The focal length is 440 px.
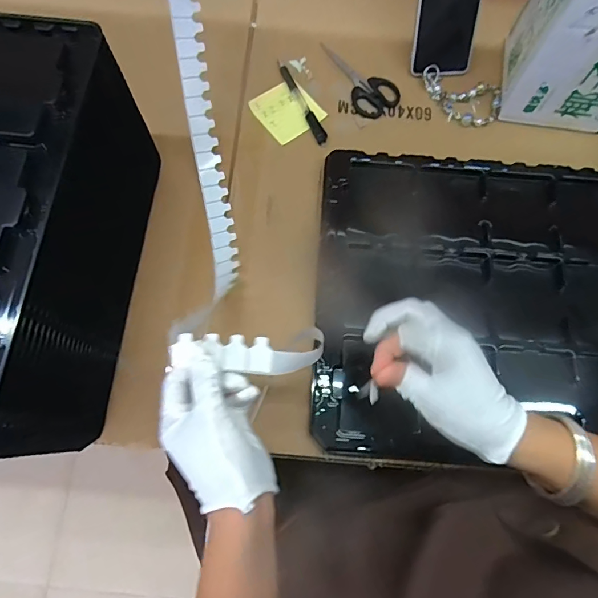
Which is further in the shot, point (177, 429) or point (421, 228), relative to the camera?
point (421, 228)

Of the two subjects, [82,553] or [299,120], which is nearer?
[299,120]

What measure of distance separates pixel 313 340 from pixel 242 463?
0.605 ft

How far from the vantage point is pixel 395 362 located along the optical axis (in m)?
0.34

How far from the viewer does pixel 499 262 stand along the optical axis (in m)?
0.49

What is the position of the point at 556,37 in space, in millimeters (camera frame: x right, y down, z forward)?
(268, -272, 456)

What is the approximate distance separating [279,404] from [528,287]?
302 millimetres

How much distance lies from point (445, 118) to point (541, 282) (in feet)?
0.80

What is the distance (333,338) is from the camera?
470 millimetres

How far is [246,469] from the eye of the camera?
0.31 m

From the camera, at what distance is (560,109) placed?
537mm

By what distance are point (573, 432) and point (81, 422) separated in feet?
1.36

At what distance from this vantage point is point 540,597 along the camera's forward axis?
0.25 meters

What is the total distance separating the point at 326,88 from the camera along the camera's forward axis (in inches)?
22.59

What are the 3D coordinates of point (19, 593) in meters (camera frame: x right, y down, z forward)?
(-0.713, 0.753, 1.121)

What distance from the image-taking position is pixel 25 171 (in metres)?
0.33

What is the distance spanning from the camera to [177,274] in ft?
1.69

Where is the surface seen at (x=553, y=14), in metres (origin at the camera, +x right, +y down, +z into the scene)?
(0.264, -0.295, 0.456)

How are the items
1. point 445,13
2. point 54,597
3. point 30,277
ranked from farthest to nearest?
point 54,597 → point 445,13 → point 30,277

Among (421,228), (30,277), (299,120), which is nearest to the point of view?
(30,277)

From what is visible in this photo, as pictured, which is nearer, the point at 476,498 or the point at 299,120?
the point at 476,498

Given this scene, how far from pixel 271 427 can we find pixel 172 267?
0.709ft

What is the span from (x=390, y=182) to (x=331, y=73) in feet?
0.62
